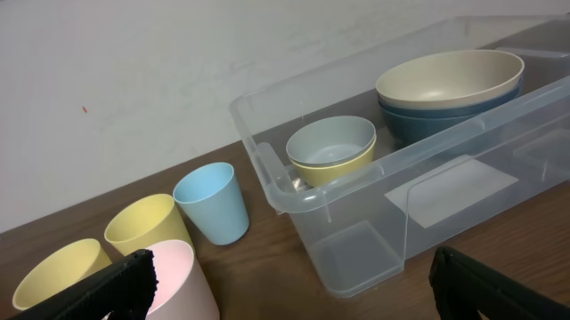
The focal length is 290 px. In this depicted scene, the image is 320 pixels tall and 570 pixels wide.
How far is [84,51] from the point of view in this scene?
485mm

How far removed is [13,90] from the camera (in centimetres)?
48.4

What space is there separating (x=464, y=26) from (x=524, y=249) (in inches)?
13.60

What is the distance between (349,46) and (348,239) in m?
0.487

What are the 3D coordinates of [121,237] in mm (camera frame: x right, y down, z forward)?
(-186, 87, 322)

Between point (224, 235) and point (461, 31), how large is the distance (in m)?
0.462

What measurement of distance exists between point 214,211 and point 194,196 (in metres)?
0.055

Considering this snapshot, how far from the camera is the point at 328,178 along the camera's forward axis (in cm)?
35.4

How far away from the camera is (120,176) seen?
589 mm

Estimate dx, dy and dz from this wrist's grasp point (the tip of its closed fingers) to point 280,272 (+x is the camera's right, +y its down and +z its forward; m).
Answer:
(-0.007, 0.085, 0.212)

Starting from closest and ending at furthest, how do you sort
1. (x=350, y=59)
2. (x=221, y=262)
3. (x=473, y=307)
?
(x=473, y=307)
(x=221, y=262)
(x=350, y=59)

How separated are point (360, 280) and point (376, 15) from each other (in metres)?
0.532

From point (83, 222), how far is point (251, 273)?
38.4 centimetres

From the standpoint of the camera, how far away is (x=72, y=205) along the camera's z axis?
0.585 meters

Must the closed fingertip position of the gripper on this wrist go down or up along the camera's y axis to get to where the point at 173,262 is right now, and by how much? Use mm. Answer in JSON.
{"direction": "down", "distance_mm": 62}

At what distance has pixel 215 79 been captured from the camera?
1.828 feet

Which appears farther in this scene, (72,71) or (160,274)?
(72,71)

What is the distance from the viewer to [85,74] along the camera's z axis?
49.9 centimetres

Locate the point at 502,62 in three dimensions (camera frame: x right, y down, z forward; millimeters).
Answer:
(271, -124, 360)

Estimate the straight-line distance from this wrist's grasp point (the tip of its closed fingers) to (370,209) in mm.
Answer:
126

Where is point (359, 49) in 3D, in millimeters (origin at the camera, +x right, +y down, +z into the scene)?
(150, -233, 602)

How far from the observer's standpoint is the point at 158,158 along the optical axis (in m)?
0.594

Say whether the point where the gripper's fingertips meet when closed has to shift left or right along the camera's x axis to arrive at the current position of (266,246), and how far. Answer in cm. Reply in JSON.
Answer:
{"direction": "left", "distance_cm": 2.3}

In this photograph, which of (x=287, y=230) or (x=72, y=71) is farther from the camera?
(x=72, y=71)

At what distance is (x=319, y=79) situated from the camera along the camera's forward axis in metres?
0.428

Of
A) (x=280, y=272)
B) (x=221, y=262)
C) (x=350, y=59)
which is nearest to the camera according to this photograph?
(x=280, y=272)
